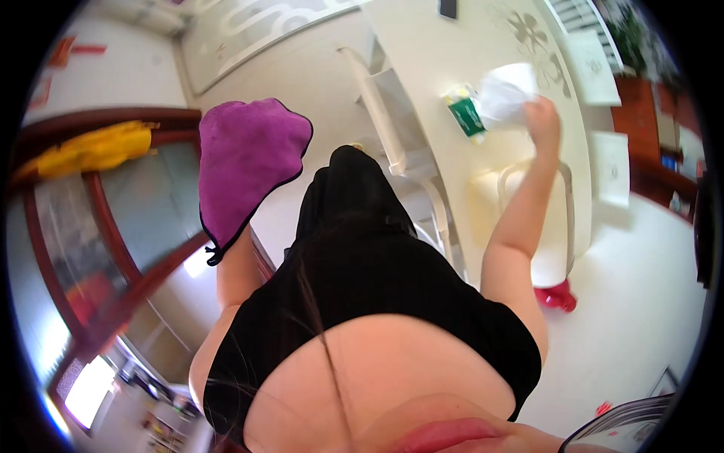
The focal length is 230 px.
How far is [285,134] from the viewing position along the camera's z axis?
0.32 metres

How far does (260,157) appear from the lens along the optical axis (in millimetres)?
305

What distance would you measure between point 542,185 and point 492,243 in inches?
5.87

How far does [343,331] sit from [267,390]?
88mm

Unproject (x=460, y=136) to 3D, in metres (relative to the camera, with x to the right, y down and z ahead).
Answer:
(0.303, -0.287, 0.591)

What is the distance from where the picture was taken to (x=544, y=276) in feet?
1.67

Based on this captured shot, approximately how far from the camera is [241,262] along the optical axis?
1.060 ft

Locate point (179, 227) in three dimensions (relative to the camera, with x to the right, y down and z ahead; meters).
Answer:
(-1.009, -0.034, 1.019)

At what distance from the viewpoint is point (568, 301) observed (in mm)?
571

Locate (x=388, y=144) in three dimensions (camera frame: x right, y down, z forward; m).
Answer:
(0.068, -0.198, 0.488)

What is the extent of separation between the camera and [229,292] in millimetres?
325

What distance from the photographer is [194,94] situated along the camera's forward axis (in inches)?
45.26

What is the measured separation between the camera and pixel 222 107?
254 millimetres

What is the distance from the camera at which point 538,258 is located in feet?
1.69
